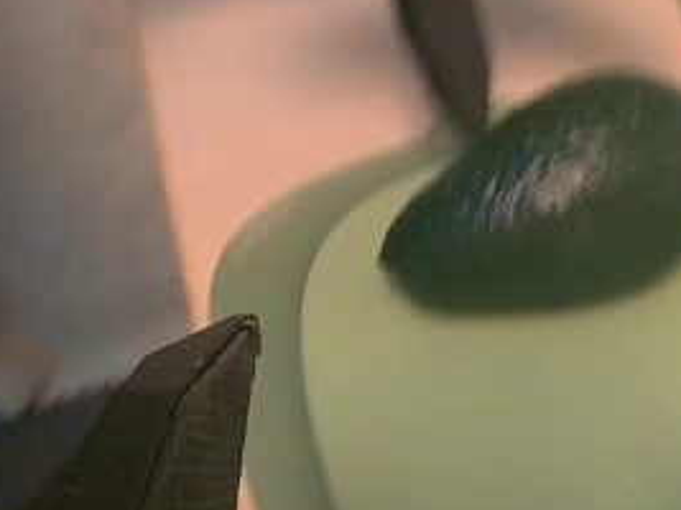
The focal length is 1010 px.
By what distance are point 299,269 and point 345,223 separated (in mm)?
23

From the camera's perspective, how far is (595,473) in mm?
217

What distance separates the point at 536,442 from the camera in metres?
0.226

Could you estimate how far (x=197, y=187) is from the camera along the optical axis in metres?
0.323

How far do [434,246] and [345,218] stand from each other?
5.2 centimetres

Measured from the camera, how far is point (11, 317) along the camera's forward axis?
107.5 cm

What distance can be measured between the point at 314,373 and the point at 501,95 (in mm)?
142

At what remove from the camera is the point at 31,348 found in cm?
110.4

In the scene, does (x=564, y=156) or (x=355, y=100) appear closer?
(x=564, y=156)

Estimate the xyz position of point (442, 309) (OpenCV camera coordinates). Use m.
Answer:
(0.027, 0.015, 0.265)

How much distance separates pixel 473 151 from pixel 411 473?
8.8 centimetres

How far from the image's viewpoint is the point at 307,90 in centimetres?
36.3

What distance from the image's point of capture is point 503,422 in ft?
0.762

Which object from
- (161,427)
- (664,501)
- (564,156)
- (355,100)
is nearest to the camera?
(161,427)

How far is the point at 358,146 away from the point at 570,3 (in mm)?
126

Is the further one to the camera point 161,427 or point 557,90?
point 557,90

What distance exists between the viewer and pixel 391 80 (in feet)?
1.189

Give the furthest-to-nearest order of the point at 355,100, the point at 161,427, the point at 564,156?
the point at 355,100 > the point at 564,156 > the point at 161,427

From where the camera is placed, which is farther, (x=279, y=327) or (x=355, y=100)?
(x=355, y=100)

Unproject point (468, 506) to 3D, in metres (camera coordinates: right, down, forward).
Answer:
(0.028, 0.055, 0.215)

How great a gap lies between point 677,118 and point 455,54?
0.072 metres

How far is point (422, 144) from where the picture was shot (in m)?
0.329

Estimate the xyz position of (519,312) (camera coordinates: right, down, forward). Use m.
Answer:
(0.047, 0.015, 0.261)
